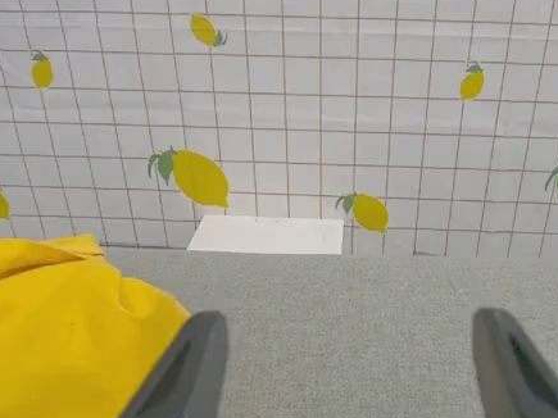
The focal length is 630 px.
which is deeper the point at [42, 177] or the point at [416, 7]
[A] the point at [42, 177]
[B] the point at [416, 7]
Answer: [A] the point at [42, 177]
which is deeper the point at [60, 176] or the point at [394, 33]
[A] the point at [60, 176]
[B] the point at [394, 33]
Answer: [A] the point at [60, 176]
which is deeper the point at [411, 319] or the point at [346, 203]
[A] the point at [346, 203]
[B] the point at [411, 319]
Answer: [A] the point at [346, 203]
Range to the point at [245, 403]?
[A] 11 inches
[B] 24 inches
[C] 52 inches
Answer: [A] 11 inches
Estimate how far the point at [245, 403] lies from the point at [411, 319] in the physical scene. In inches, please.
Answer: 4 inches
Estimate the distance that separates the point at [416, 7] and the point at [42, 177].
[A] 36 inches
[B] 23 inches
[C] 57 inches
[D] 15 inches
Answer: [B] 23 inches
